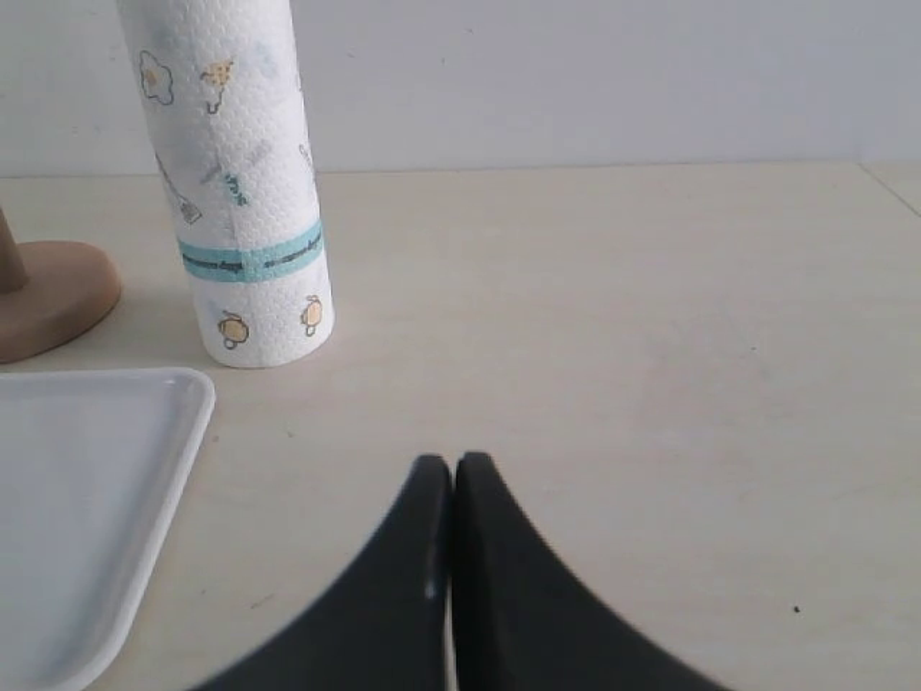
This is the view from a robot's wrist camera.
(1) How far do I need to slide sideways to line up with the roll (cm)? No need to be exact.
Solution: left by 11
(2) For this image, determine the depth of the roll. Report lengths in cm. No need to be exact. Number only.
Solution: 36
